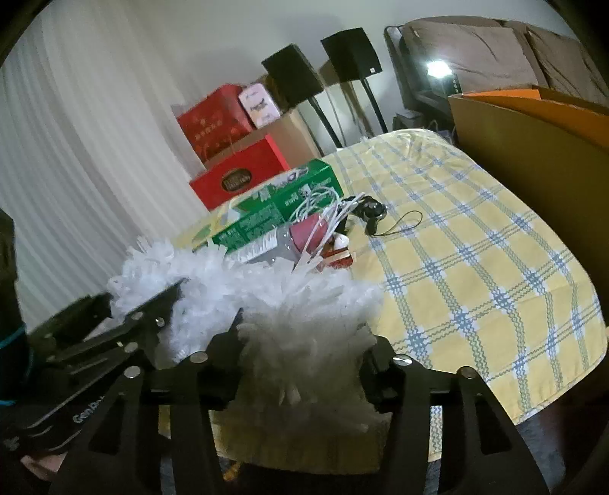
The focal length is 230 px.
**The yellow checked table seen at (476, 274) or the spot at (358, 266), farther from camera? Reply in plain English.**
Of the pair the yellow checked table seen at (476, 274) and the spot at (358, 266), the one farther out is the spot at (358, 266).

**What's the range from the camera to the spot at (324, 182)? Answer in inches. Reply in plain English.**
The distance from the camera to the spot at (324, 182) is 10.2 in.

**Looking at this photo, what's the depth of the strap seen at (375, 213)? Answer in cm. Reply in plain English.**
The strap seen at (375, 213) sits 21.2 cm from the camera.

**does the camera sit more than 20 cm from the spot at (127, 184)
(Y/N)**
Y.

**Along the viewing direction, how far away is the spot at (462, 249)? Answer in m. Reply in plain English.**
The distance from the camera to the spot at (462, 249) is 0.138 m.

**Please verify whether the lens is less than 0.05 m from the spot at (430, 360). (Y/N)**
N.

